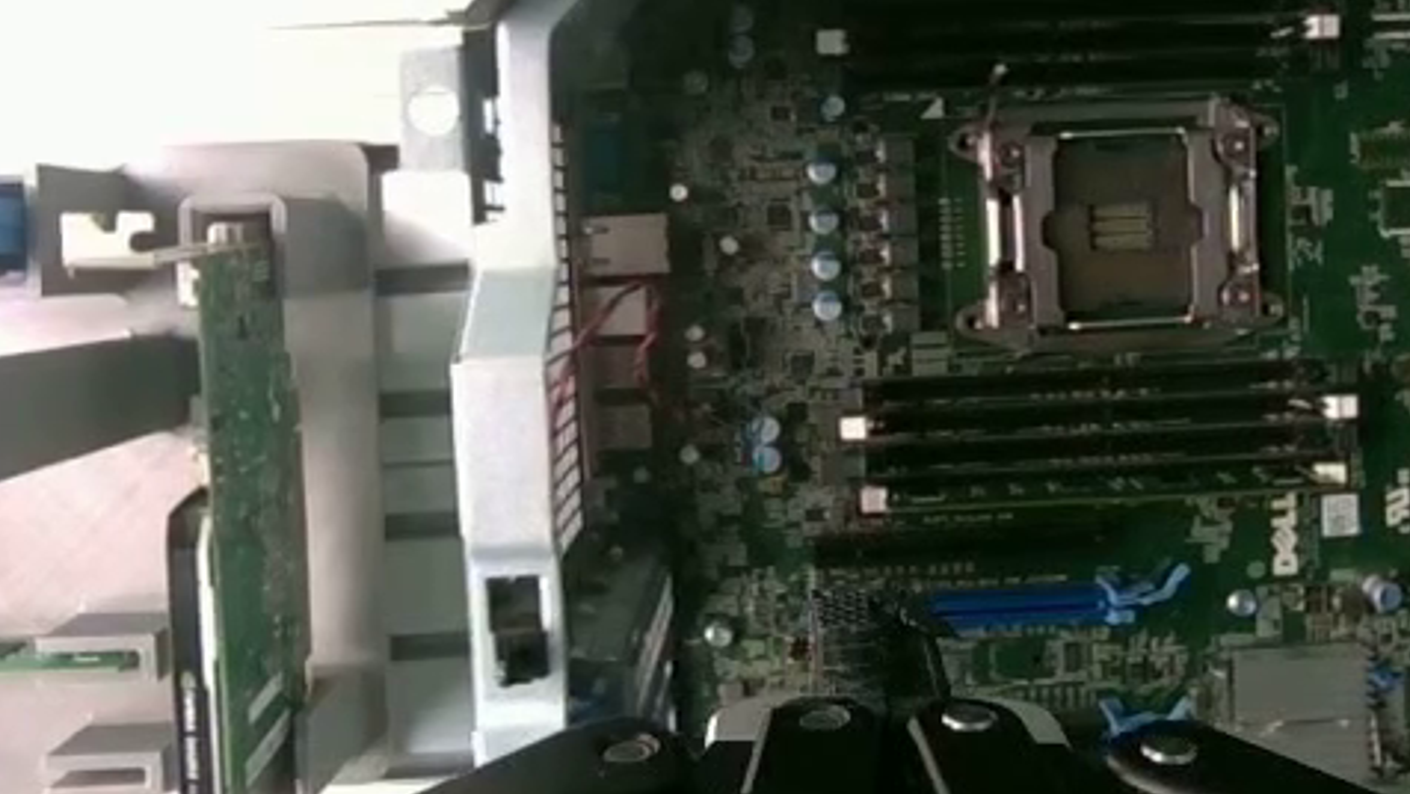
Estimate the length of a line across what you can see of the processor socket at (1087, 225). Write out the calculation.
Physical span ~ 8.4 cm
Endpoints: (987, 229), (1257, 220)
Span in the image = sqrt((1257 - 987)**2 + (229 - 220)**2) = 270 px
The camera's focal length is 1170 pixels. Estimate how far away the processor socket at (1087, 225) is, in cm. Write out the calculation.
Distance from the camera = focal length * physical span / span in the image = 1170 * 8.4 / 270 = 36.4 cm
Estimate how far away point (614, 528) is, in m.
0.337
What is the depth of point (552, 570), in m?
0.211
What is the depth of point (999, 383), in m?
0.360
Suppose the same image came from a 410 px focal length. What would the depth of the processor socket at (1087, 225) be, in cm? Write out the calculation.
Distance from the camera = focal length * physical span / span in the image = 410 * 8.4 / 270 = 12.8 cm
